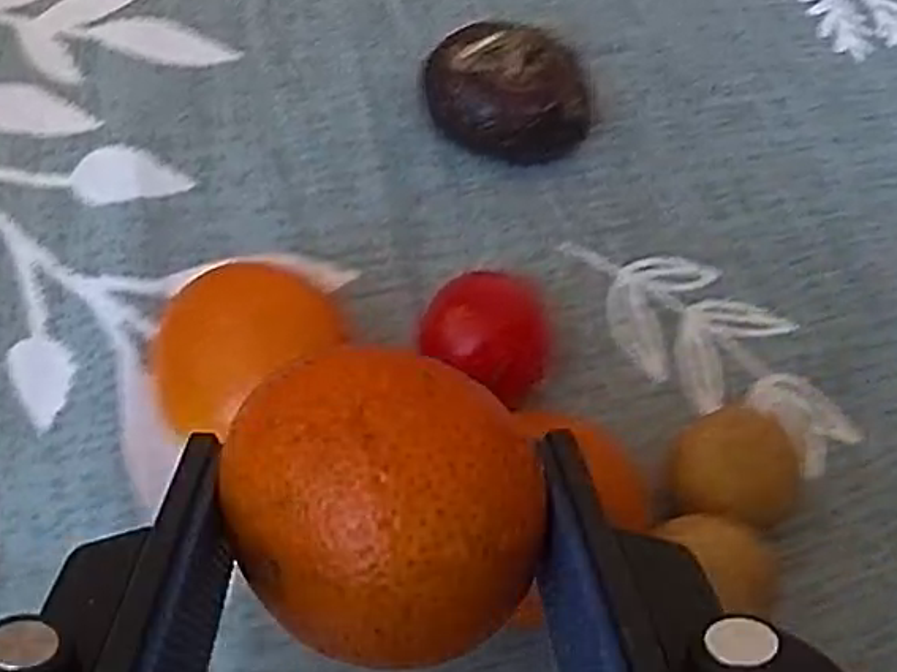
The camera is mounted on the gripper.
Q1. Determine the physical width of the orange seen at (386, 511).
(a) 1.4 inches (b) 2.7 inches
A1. (a) 1.4 inches

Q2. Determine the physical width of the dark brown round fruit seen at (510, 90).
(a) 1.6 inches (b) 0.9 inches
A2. (a) 1.6 inches

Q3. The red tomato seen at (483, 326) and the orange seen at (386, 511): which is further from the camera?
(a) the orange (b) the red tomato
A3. (b) the red tomato

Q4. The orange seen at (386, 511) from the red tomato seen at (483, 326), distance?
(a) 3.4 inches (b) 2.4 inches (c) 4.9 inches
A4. (a) 3.4 inches

